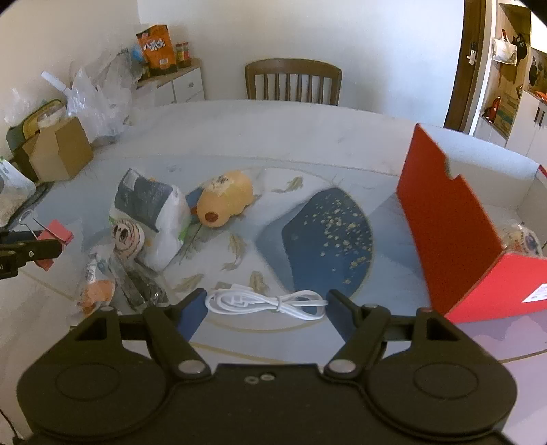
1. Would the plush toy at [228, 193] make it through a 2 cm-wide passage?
no
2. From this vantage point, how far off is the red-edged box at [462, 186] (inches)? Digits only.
7
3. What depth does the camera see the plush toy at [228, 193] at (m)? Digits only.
0.27
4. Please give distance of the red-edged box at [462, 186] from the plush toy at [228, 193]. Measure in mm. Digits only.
230
